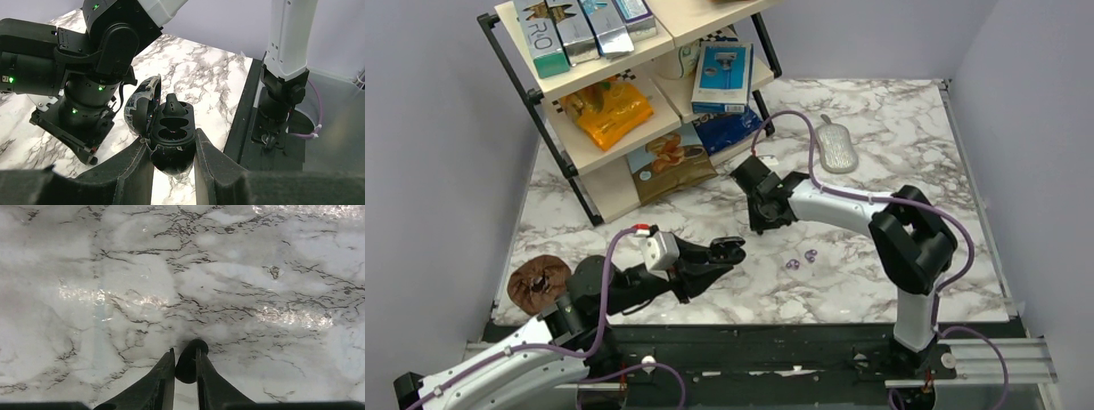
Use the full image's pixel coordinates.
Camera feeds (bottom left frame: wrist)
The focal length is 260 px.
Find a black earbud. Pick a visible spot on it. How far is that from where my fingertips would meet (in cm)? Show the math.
Where the fingertips would meet: pixel (185, 359), depth: about 14.9 cm
Black earbud: pixel (193, 348), depth: about 15.6 cm
Forward = object depth - fingertip depth = 15.6 - 14.9 = 0.7 cm
Right of the fingertips: about 0.4 cm
Down from the fingertips: about -0.5 cm
Total distance = sqrt(forward^2 + right^2 + down^2) = sqrt(0.7^2 + 0.4^2 + (-0.5)^2) = 0.9 cm
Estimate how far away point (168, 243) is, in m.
0.14
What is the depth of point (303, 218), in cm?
12.7
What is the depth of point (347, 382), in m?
0.16
